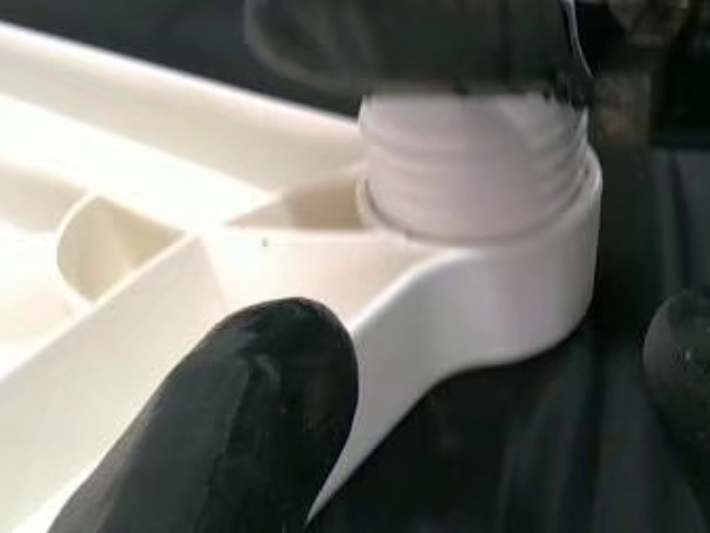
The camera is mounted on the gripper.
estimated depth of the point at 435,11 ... 5 in
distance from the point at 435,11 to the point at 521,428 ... 4 in
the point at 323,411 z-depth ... 3 in
